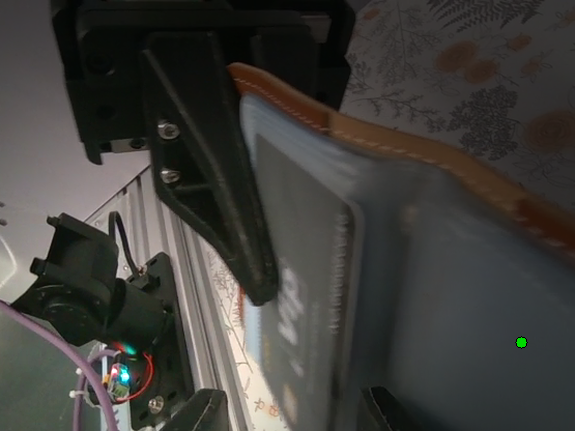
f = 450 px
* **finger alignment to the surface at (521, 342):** 0.031 m to the right / 0.034 m up.
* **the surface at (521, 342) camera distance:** 0.061 m.
